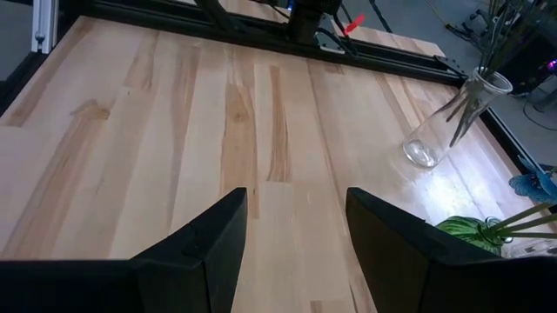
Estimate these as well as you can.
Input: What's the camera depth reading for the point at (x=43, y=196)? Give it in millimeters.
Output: 257 mm.
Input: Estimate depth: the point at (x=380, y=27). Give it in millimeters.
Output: 2852 mm.
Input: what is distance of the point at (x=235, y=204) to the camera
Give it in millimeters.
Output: 88 mm.
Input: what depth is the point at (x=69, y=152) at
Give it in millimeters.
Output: 290 mm.
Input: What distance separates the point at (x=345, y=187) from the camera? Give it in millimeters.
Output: 353 mm.
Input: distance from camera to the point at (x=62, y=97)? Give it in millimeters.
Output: 330 mm.
